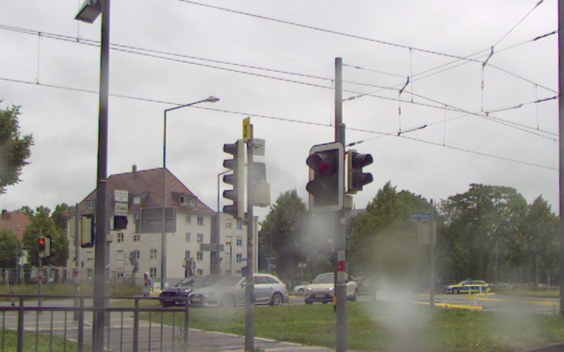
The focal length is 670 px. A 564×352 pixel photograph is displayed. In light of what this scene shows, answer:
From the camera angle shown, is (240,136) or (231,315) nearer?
(240,136)

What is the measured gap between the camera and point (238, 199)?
12186mm

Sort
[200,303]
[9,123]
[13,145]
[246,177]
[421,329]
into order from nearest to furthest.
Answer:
[246,177] < [421,329] < [200,303] < [13,145] < [9,123]

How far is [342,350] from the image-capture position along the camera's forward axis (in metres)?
11.3

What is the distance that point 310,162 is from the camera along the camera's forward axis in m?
10.1

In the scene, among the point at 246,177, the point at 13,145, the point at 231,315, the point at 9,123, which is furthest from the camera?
the point at 9,123

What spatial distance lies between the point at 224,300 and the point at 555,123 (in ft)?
43.7

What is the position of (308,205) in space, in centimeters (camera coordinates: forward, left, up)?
(1018, -39, -44)

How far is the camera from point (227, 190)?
12.0 meters

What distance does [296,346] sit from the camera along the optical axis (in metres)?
11.7

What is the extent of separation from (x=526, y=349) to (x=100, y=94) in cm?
792

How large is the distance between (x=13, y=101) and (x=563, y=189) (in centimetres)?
2338

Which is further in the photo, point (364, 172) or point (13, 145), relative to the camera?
point (13, 145)

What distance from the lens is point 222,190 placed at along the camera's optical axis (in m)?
12.0

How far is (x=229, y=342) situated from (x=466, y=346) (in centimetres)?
421

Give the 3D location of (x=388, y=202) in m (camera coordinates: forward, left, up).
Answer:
(78.33, -12.06, -3.09)

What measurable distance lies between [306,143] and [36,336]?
677 centimetres

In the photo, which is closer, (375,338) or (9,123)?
(375,338)

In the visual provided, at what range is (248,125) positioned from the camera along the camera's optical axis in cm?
1251

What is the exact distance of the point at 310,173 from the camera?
10282 millimetres

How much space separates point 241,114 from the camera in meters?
12.5

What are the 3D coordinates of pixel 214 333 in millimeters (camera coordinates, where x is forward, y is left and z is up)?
(14313, 1484, -3285)

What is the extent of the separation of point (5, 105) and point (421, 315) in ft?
69.3
